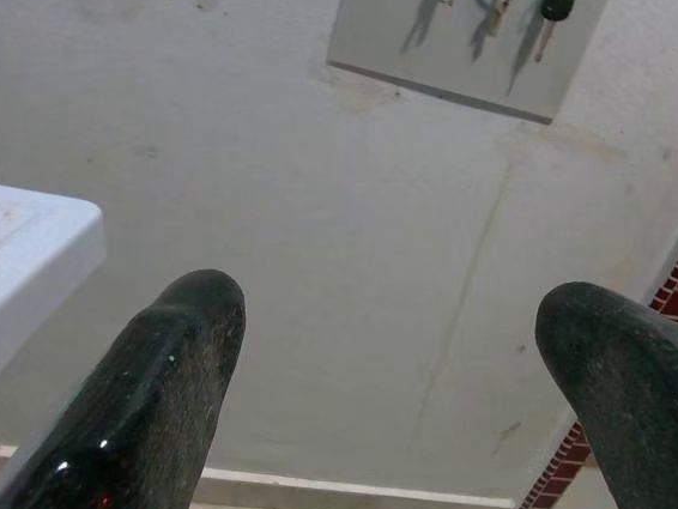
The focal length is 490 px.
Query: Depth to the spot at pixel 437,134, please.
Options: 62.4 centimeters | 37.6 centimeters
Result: 62.4 centimeters
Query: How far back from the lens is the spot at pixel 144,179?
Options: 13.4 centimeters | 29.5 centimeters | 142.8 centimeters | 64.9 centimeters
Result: 64.9 centimeters
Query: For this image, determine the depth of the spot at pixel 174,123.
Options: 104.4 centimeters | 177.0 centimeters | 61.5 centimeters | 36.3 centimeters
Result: 61.5 centimeters
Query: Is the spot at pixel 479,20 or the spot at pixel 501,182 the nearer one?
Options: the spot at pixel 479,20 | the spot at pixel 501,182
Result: the spot at pixel 479,20
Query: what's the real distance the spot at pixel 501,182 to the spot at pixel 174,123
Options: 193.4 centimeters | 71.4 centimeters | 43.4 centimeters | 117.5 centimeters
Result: 43.4 centimeters
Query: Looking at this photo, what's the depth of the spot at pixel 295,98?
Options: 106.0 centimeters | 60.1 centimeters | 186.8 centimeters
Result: 60.1 centimeters
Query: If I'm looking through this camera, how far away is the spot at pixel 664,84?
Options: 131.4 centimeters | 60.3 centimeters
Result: 60.3 centimeters
